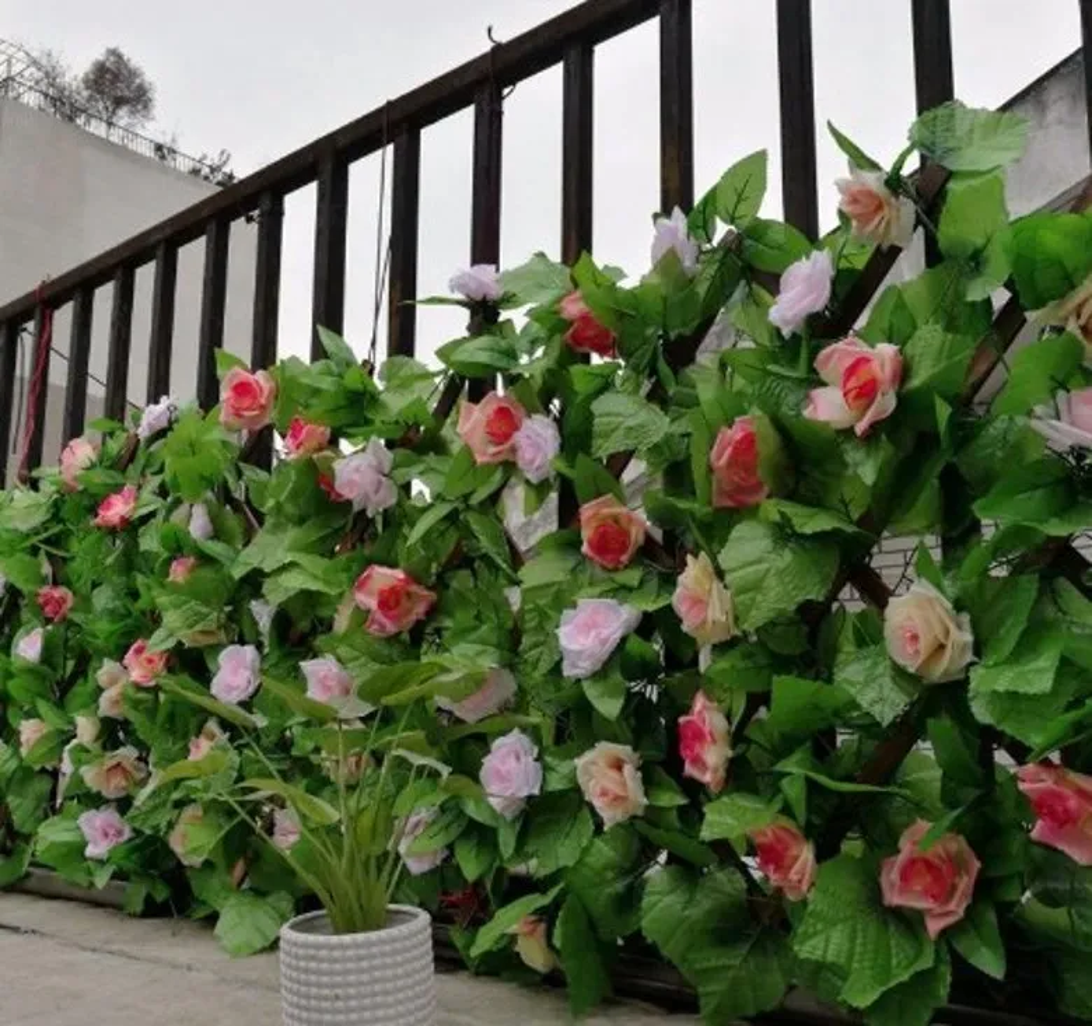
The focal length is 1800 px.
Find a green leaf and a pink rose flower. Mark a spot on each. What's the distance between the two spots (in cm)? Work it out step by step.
Green leaf: pixel (858, 932), depth ≈ 135.7 cm
Pink rose flower: pixel (930, 878), depth ≈ 134.5 cm
Offset across the image ≈ 6.7 cm
Depth offset = 135.7 − 134.5 = 1.2 cm
Straight-line distance = √(offset across the image² + depth offset²) = √(6.7² + 1.2²) = 6.8 cm
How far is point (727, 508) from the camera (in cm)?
145.9
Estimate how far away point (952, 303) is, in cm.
138.8
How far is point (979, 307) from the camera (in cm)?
137.9
